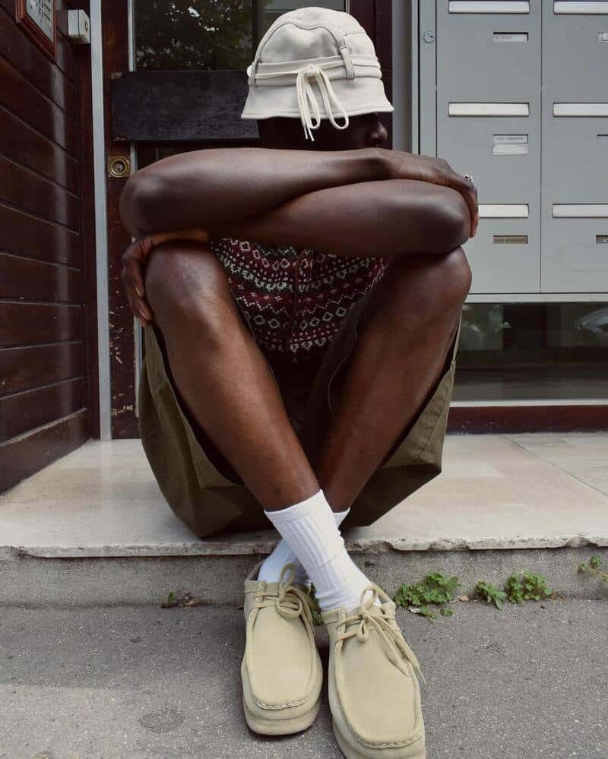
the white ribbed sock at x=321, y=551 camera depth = 5 ft
